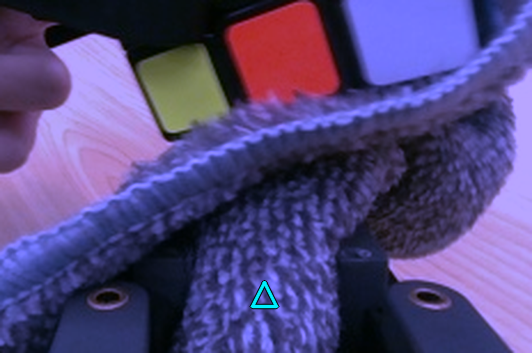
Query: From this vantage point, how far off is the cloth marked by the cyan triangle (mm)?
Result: 68 mm
